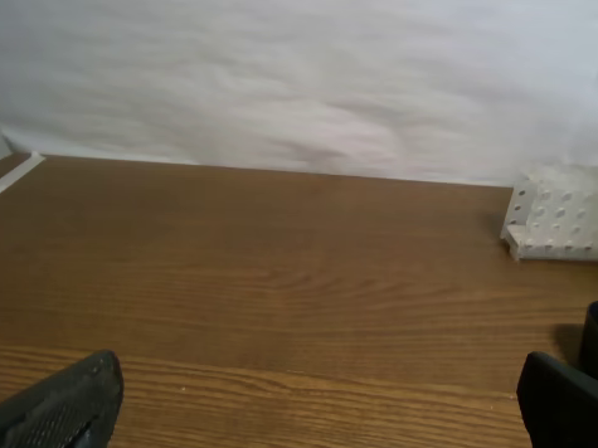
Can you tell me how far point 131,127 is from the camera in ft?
2.14

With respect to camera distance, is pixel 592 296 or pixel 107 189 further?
pixel 107 189

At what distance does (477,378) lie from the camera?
0.30 meters

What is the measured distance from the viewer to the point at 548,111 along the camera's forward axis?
54.8 cm

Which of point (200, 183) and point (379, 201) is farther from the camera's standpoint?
point (200, 183)

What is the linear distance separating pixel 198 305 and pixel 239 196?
0.22 meters

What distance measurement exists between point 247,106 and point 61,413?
57.2 centimetres

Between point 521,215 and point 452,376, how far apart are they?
227mm

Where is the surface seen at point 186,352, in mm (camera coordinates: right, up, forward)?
(-88, -102, 325)

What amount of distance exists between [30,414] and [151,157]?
648mm

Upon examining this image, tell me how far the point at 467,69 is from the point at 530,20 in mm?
91

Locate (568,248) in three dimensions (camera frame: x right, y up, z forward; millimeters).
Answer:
(296, -27, 432)

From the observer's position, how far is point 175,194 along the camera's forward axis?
571 millimetres

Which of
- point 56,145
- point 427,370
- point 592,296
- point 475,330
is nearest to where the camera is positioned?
point 427,370

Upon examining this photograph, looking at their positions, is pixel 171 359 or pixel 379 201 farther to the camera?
pixel 379 201

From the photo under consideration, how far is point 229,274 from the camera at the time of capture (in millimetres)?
414

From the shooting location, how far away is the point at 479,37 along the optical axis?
519mm

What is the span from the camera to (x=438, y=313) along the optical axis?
0.36 m

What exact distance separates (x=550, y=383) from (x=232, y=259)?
1.235 feet

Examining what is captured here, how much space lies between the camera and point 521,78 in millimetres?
534

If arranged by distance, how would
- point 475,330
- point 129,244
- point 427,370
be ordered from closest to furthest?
point 427,370
point 475,330
point 129,244

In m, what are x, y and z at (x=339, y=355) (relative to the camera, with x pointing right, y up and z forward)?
(0.032, -0.104, 0.322)

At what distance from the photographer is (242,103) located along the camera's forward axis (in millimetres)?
610
